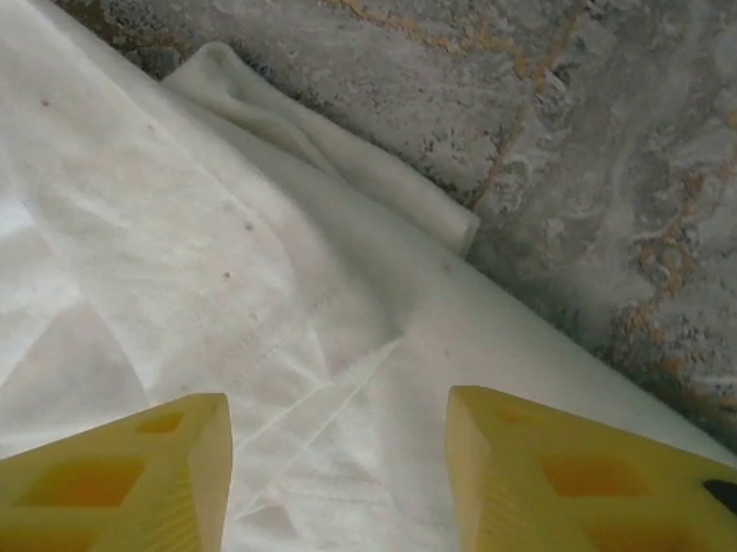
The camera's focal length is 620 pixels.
Where is the white cloth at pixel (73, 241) left-right relative to the gripper fingers, and how far, in centimeters?

left: 6.5 centimeters

Is the white cloth beyond where the jaws end up after a 10 centimeters advance along their pointing direction? (Y/N)

N

